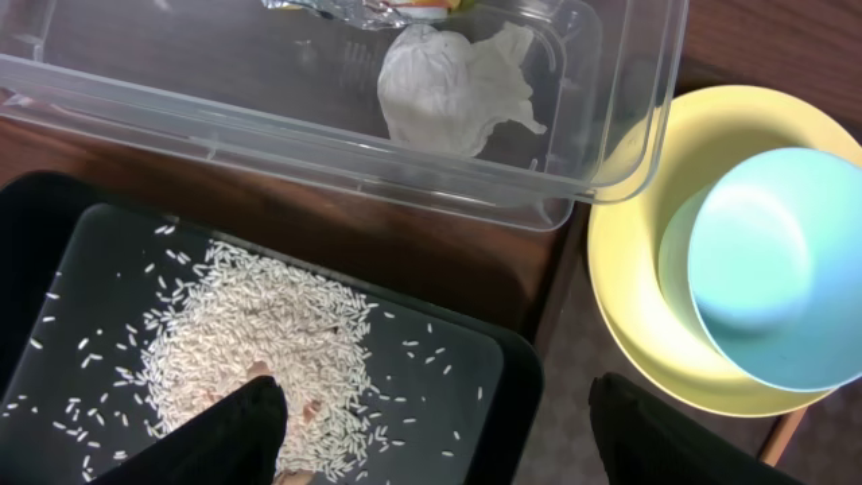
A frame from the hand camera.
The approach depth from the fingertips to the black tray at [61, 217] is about 140 mm.
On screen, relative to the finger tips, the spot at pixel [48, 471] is lower.
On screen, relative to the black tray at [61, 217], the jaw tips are lower.
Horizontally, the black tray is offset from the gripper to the left.
